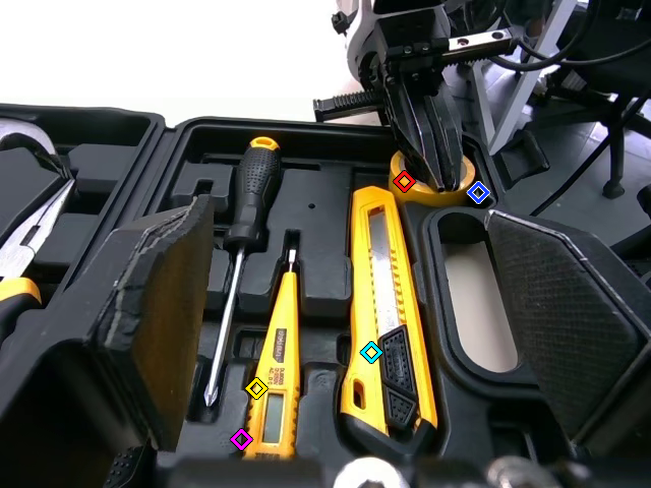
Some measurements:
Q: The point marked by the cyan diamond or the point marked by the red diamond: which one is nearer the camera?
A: The point marked by the cyan diamond.
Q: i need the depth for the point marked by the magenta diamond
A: Approximately 133 millimeters.
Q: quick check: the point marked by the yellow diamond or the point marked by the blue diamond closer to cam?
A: The point marked by the yellow diamond.
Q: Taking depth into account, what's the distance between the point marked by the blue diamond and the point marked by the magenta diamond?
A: Approximately 174 millimeters.
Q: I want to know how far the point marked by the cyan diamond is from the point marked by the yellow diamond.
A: Approximately 46 millimeters.
